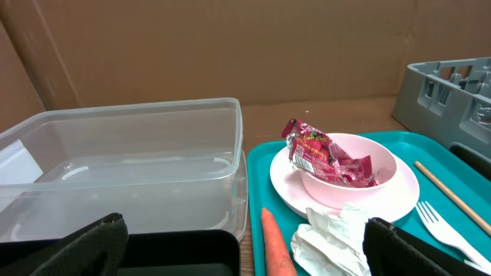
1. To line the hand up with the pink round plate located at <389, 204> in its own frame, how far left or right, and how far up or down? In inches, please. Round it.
7 inches right / 5 inches down
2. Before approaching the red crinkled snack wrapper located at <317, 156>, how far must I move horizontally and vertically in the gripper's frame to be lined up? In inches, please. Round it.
4 inches right / 4 inches down
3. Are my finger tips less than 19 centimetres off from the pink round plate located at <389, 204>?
no
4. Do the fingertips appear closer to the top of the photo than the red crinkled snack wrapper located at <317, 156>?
no
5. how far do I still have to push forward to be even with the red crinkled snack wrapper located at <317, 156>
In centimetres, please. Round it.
21 centimetres
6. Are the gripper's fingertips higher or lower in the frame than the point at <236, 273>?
higher
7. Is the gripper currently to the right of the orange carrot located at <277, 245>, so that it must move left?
no
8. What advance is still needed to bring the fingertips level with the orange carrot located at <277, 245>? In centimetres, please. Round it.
10 centimetres
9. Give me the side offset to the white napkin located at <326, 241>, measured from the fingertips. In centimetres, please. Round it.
8 centimetres right
